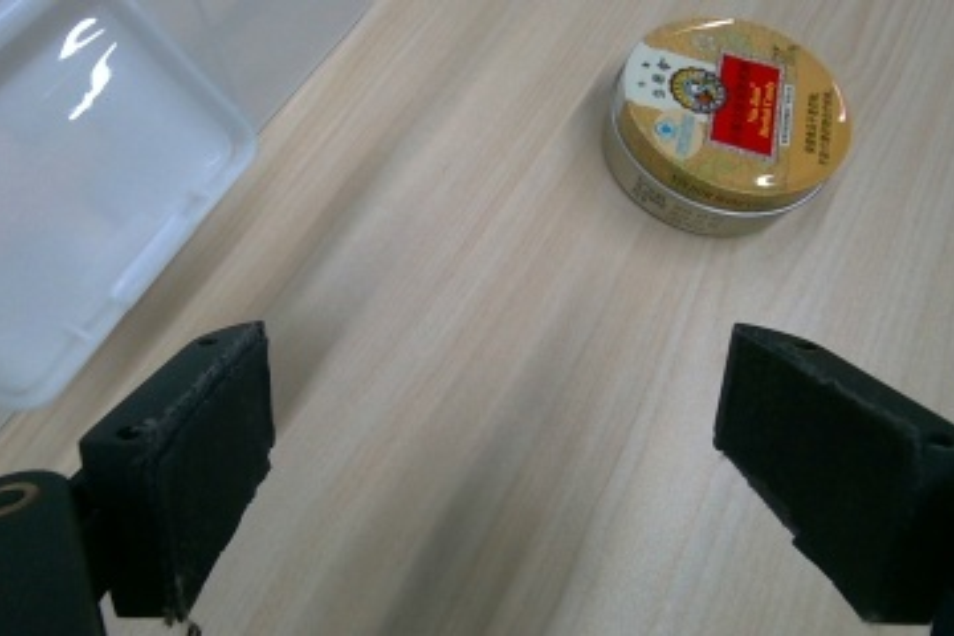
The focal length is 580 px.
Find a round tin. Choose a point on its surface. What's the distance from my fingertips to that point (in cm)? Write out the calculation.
Where the fingertips would meet: at (494, 356), depth ~ 11.4 cm
Round tin: at (727, 123), depth ~ 17.0 cm
Ahead = object depth - fingertip depth = 17.0 - 11.4 = 5.6 cm
Right of the fingertips ~ 7.4 cm
Down from the fingertips ~ -6.5 cm
Total distance = sqrt(ahead**2 + right**2 + down**2) = sqrt(5.6**2 + 7.4**2 + (-6.5)**2) = 11.3 cm
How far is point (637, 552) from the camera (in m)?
0.15
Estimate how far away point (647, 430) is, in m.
0.16
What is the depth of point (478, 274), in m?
0.17
